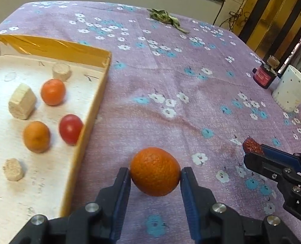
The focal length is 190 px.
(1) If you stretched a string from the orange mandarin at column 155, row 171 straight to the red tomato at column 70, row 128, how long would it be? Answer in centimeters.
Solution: Around 11.2 cm, point to point.
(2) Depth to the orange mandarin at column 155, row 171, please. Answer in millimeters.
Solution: That's 110 mm.
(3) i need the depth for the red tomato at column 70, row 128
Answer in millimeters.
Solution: 179 mm, roughly.
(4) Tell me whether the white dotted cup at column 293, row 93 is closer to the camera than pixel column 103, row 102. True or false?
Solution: False.
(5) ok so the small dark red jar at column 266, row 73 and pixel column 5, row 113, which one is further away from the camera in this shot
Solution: The small dark red jar at column 266, row 73, it's more distant.
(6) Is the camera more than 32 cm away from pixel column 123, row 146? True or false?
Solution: False.
